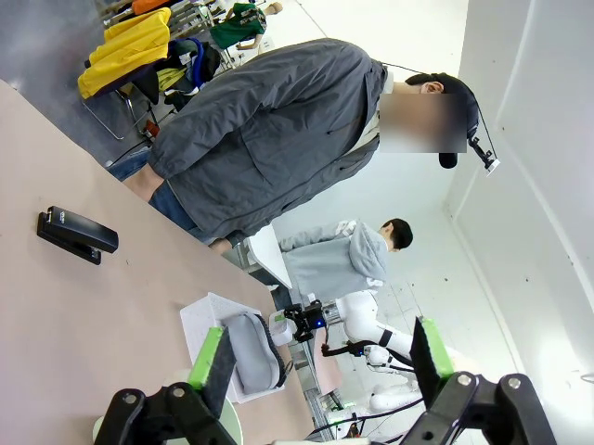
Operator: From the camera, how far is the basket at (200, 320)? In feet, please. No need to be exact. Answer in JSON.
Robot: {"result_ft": 2}
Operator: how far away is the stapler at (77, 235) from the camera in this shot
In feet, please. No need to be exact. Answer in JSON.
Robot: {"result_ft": 1}
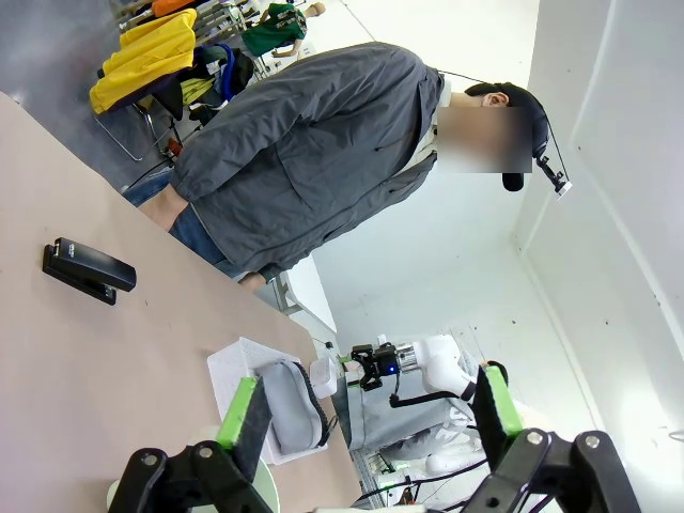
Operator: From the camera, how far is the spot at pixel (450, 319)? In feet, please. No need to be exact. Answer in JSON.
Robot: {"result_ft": 11}
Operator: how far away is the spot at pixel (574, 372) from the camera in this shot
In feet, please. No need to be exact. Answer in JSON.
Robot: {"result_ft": 10}
